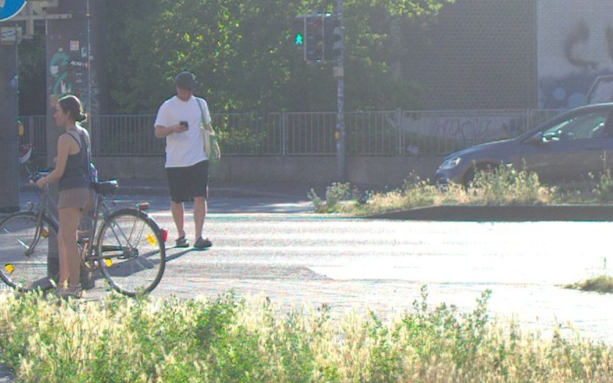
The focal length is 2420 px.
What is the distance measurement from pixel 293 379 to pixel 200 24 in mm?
35228

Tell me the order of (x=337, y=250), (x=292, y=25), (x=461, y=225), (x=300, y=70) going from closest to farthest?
1. (x=337, y=250)
2. (x=461, y=225)
3. (x=292, y=25)
4. (x=300, y=70)

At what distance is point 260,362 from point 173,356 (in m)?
0.94

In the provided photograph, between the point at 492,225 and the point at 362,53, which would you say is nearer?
the point at 492,225

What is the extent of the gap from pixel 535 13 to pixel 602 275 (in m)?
40.1

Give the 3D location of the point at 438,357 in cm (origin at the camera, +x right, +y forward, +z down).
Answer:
(64, 1188, 81)

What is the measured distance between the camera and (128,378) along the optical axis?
10.7 meters

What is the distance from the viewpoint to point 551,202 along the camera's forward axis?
2864cm

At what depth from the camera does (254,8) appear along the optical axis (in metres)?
49.8

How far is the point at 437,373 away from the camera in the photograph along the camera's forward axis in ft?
38.6

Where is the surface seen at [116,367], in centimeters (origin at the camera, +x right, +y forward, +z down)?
(-85, 1076, 78)

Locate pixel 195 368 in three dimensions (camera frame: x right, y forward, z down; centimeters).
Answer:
(-49, 1067, 78)

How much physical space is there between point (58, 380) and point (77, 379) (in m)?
0.56

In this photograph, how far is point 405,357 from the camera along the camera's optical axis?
459 inches

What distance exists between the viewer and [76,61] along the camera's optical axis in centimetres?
5317

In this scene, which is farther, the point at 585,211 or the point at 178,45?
the point at 178,45

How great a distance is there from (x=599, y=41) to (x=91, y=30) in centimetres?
1153

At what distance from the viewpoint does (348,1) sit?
4807cm

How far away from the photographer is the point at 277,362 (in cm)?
1114

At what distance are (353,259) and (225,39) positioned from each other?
28.4 m

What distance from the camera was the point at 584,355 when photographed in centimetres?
1284

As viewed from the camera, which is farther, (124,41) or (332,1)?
(124,41)

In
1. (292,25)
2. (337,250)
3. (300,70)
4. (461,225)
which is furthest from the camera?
(300,70)
